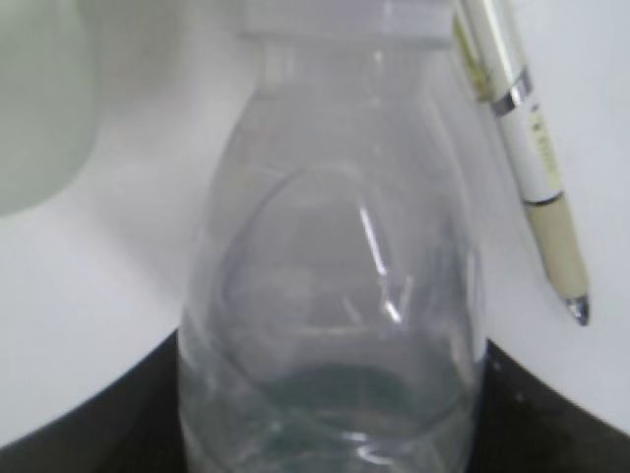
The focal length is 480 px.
Question: Find the depth of the spot at (463,224).
Answer: About 160 millimetres.

Question: For the spot at (255,14) and the spot at (8,346), which is farther from the camera?
Answer: The spot at (8,346).

Question: what depth is the spot at (490,194) at
Answer: About 158 millimetres.

Question: How far away does the spot at (432,233) sit from the point where this was shot?
Answer: About 161 millimetres.

Question: Depth estimate for the spot at (495,30), please.
Answer: About 129 millimetres.

